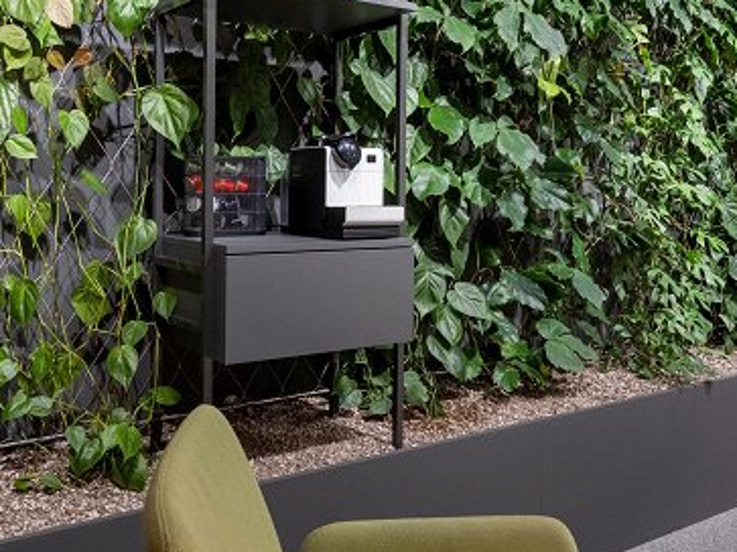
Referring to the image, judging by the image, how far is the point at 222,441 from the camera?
1.14 m

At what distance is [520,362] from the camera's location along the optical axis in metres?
2.94

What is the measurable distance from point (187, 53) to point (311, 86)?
16.1 inches

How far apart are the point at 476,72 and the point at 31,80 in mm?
1476

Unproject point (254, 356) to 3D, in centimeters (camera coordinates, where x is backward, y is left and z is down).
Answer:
(-197, 27, 19)

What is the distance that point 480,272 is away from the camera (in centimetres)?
311

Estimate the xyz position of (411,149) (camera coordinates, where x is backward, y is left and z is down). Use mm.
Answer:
(-2656, -137, -417)

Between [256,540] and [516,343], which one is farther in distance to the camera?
[516,343]

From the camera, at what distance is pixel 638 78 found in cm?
333

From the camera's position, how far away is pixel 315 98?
258 cm

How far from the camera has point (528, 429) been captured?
256cm

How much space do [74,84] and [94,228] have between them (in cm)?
41

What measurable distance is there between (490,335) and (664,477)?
0.76m

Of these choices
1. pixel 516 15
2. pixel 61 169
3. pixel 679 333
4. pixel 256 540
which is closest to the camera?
pixel 256 540

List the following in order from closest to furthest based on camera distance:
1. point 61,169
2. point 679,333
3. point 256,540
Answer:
point 256,540, point 61,169, point 679,333

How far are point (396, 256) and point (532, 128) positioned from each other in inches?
49.7

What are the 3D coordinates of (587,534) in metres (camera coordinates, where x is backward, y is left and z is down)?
(-2.70, -0.68, 0.79)

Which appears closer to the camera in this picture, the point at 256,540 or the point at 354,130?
the point at 256,540

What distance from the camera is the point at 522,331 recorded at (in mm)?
3370

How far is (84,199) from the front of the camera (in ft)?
7.58

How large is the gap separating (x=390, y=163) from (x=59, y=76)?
1.03 metres

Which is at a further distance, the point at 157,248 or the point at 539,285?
the point at 539,285

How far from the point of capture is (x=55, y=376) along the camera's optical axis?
215cm
